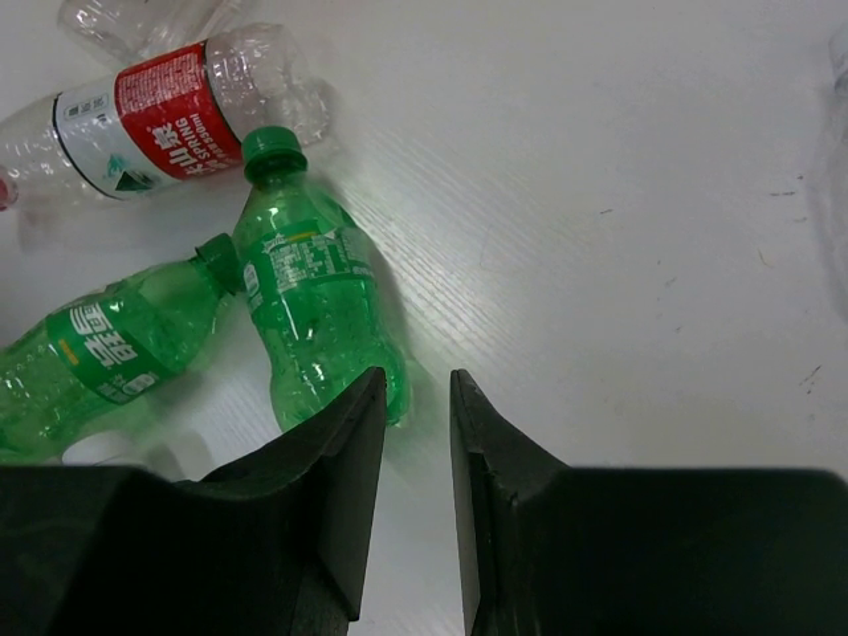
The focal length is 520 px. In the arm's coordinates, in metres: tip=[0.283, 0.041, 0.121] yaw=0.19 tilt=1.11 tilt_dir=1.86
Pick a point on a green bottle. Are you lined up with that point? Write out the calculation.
Green bottle: pixel (301, 248)
Spot straight below the gripper: (467, 404)
Gap right in the picture ≈ -0.064 m
Gap up in the picture ≈ 0.063 m
Picture right, in the arm's axes = (cos(yaw), sin(yaw)) = (cos(0.19), sin(0.19)) = (0.982, 0.189)
Picture up, in the arm's axes = (-sin(yaw), cos(yaw)) = (-0.189, 0.982)
Move = gap right · picture right + gap up · picture up = -0.064 · (0.982, 0.189) + 0.063 · (-0.189, 0.982) = (-0.075, 0.050) m
New position = tip + move = (0.283, 0.041) + (-0.075, 0.050) = (0.208, 0.091) m
Length of the move = √((-0.075)² + 0.050²) = 0.090 m
Lined up (within 0.02 m)? 0.090 ≥ 0.02, so no
